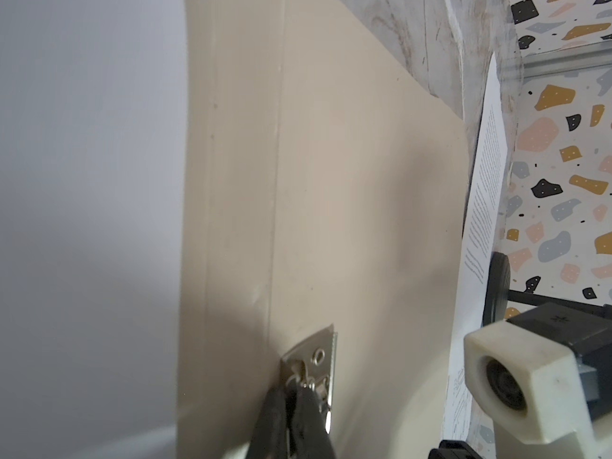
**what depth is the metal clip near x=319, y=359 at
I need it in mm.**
From where the picture was taken, the metal clip near x=319, y=359 is about 114 millimeters away.

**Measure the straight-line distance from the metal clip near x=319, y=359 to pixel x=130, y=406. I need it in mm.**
Measured point to point, the metal clip near x=319, y=359 and pixel x=130, y=406 are 66 millimeters apart.

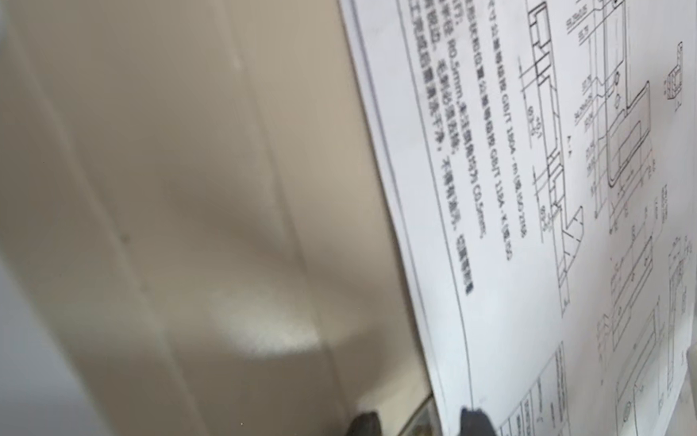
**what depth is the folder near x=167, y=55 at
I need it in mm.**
From where the picture was taken, the folder near x=167, y=55 is about 63 millimeters away.

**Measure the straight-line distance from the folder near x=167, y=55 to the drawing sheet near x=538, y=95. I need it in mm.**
Measured point to point, the folder near x=167, y=55 and the drawing sheet near x=538, y=95 are 93 millimeters apart.

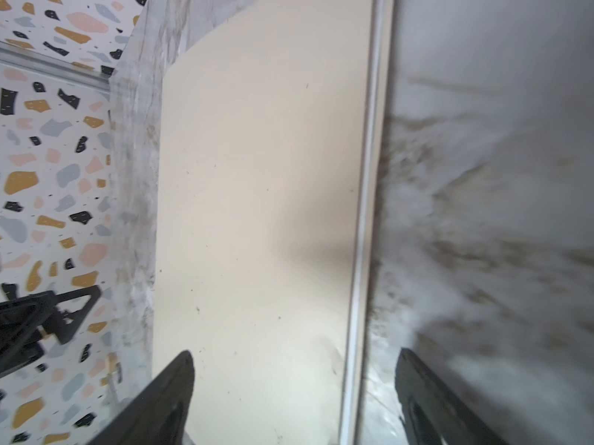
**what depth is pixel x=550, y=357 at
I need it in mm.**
From where the picture was taken, pixel x=550, y=357 is about 70 millimeters away.

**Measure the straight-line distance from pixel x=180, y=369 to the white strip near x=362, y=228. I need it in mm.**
Measured point to point, pixel x=180, y=369 and the white strip near x=362, y=228 are 85 millimeters apart.

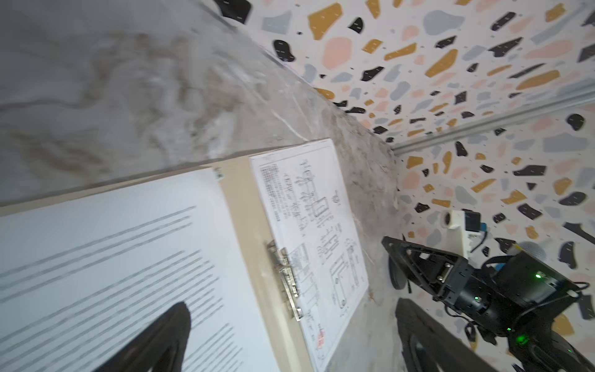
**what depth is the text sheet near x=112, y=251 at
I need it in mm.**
From where the picture was taken, the text sheet near x=112, y=251 is about 153 millimeters away.

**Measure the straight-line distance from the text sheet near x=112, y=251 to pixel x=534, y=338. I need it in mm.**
Measured point to point, the text sheet near x=112, y=251 and pixel x=534, y=338 are 485 millimeters apart.

